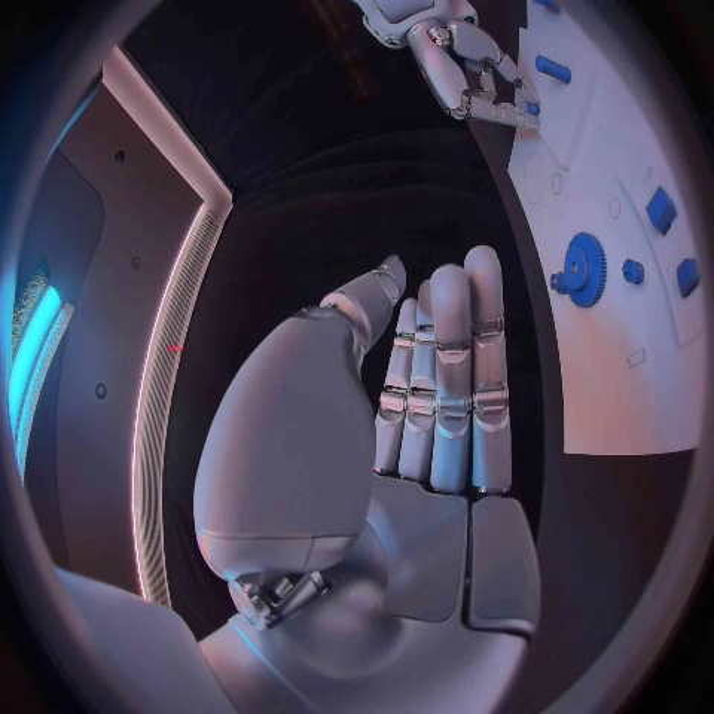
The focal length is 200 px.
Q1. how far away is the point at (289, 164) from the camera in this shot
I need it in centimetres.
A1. 106.1 centimetres

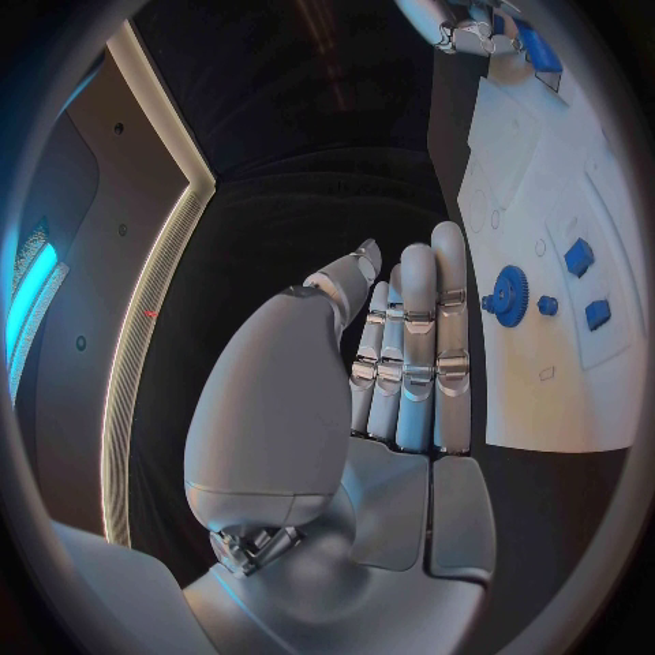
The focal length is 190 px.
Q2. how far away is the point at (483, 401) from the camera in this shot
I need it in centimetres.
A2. 21.9 centimetres

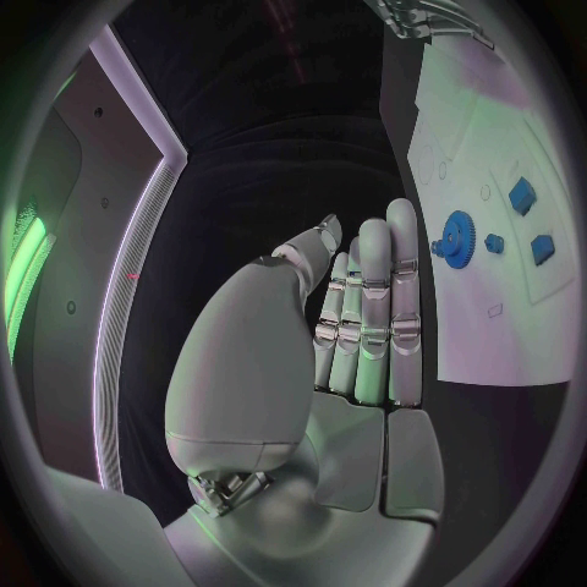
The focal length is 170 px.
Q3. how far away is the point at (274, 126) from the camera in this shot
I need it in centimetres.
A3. 93.3 centimetres

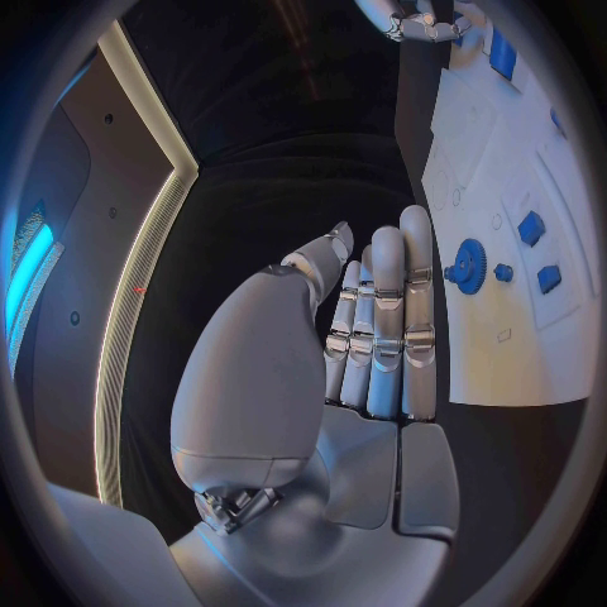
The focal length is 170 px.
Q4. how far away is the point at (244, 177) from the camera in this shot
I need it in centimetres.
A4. 98.0 centimetres

